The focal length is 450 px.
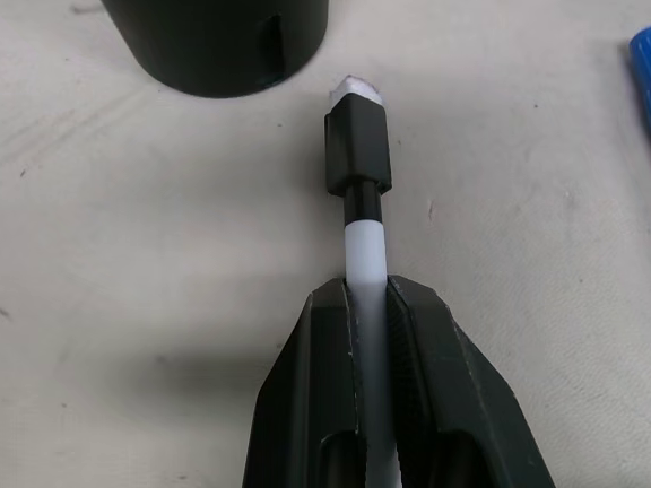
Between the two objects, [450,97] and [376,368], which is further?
[450,97]

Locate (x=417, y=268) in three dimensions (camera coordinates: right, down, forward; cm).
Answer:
(2.2, 0.6, 10.7)

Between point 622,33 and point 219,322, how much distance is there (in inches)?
5.88

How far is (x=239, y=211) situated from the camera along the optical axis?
0.113 m

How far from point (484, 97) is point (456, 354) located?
0.090 m

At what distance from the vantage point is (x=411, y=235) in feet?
0.363

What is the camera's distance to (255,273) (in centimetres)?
10.6

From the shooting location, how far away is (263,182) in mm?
116

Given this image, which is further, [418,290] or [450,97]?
[450,97]

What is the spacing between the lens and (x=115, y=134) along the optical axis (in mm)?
124

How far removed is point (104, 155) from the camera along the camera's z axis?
0.122 meters

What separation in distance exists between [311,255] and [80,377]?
5.9 cm

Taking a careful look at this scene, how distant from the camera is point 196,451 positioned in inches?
3.62

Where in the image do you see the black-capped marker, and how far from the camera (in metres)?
[359, 151], 0.097 metres

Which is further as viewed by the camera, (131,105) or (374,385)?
(131,105)

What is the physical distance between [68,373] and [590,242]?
0.129m

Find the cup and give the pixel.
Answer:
[216, 32]

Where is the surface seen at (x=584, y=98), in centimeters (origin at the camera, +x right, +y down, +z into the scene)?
(7.6, -4.3, 12.9)

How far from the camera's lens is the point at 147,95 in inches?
5.12
